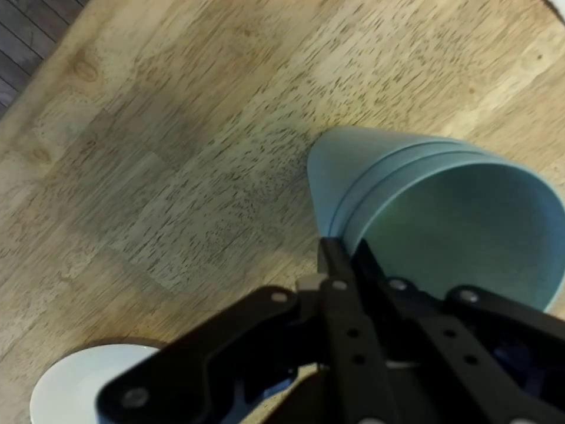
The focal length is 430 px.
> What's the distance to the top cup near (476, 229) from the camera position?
0.207m.
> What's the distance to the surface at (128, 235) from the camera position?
0.326m.
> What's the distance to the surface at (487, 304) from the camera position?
0.117m.
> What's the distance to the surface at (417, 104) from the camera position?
0.300m.
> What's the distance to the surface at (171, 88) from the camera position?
0.283m.
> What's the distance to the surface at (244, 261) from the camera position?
0.343m.
